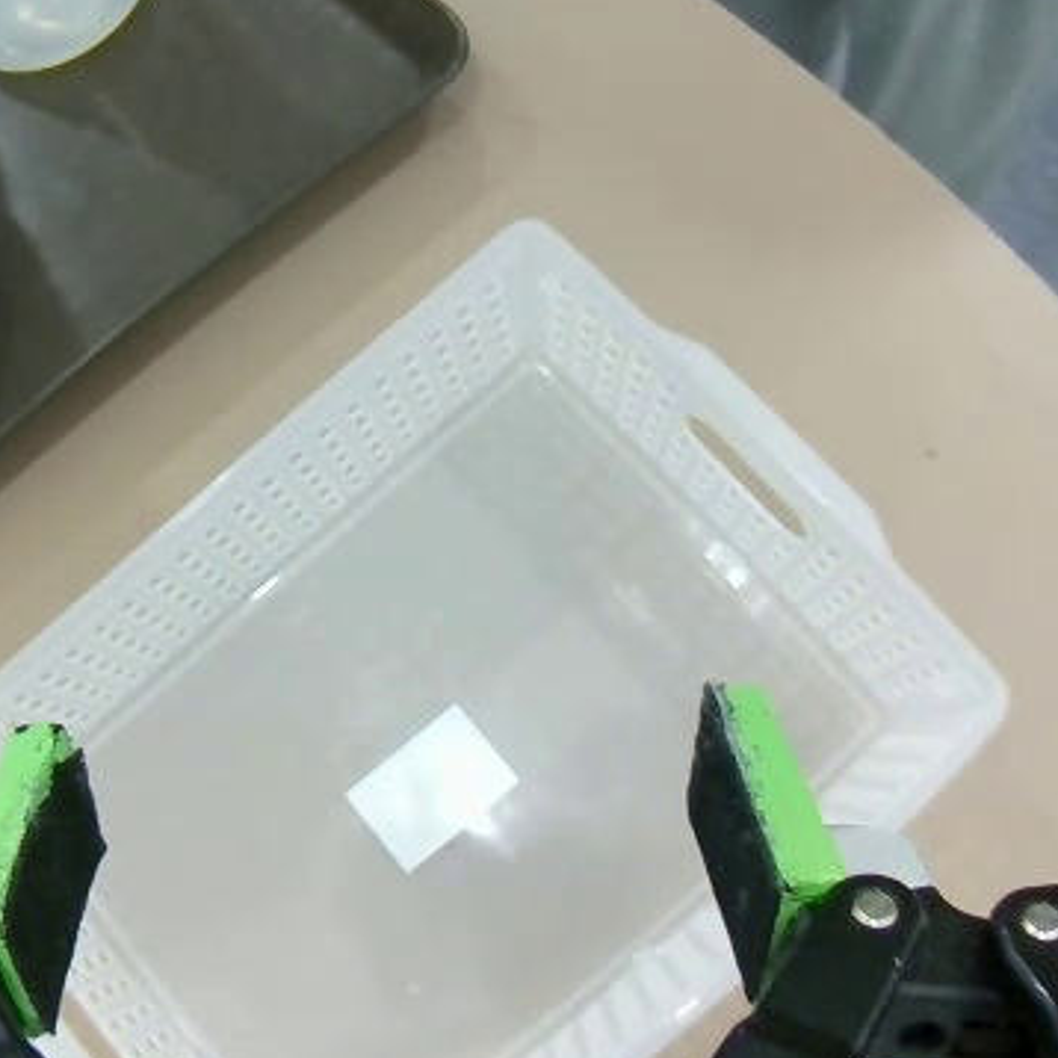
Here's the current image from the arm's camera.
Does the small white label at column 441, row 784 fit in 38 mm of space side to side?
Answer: No
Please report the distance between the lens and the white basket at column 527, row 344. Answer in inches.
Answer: Around 15.3 in
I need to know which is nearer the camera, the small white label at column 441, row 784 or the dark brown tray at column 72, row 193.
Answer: The small white label
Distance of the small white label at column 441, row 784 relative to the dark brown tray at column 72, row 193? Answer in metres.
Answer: Around 0.297 m
